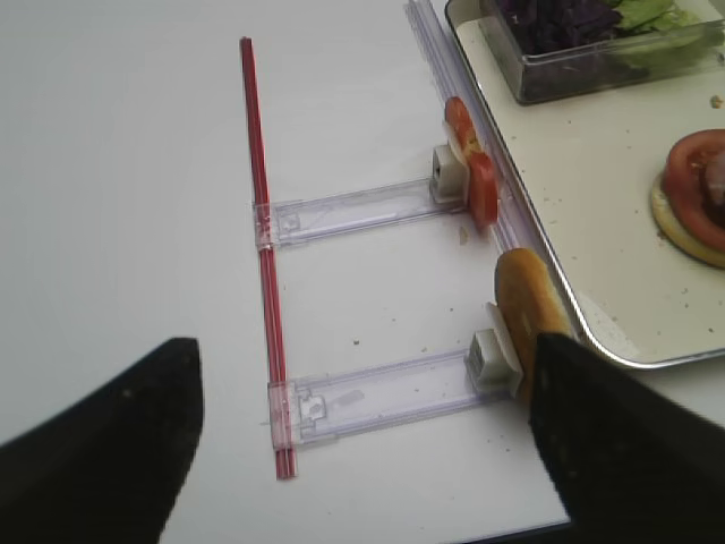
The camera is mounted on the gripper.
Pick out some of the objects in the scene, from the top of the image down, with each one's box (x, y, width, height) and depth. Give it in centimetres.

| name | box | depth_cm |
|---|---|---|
| clear plastic container | [479, 0, 246, 104] | 43.6 |
| purple lettuce | [497, 0, 125, 54] | 47.5 |
| white tray | [446, 0, 279, 368] | 41.3 |
| green lettuce | [636, 5, 65, 28] | 48.8 |
| red rod | [240, 37, 57, 442] | 31.7 |
| tomato slice | [445, 96, 53, 135] | 35.3 |
| tomato slice | [663, 129, 62, 124] | 37.3 |
| open burger | [651, 129, 74, 138] | 35.5 |
| clear plastic bracket | [254, 172, 210, 75] | 40.9 |
| bread bun | [650, 179, 75, 88] | 37.3 |
| bread bun | [495, 248, 77, 157] | 27.2 |
| clear plastic rail | [268, 350, 243, 100] | 33.1 |

